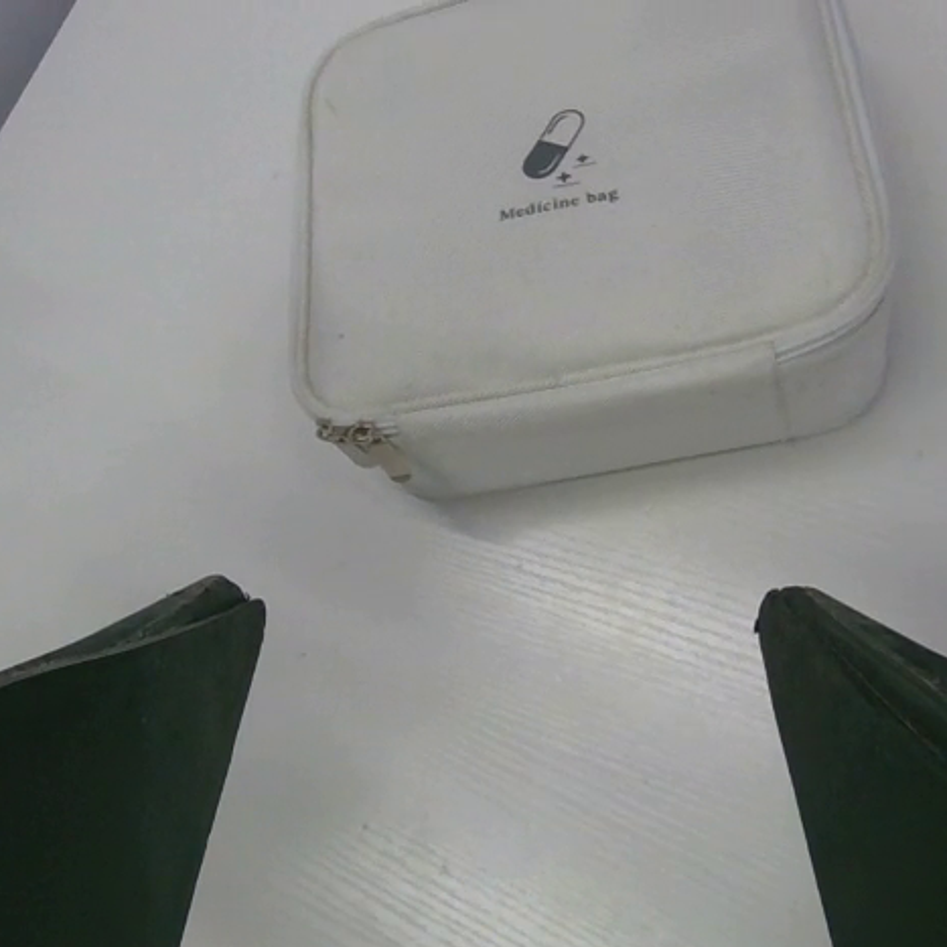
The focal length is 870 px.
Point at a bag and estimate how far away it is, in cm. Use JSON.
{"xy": [597, 258], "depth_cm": 34.7}
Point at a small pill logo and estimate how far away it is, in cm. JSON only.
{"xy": [562, 130], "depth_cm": 37.0}
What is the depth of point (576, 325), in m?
0.341
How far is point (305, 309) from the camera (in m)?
0.381
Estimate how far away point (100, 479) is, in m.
0.506
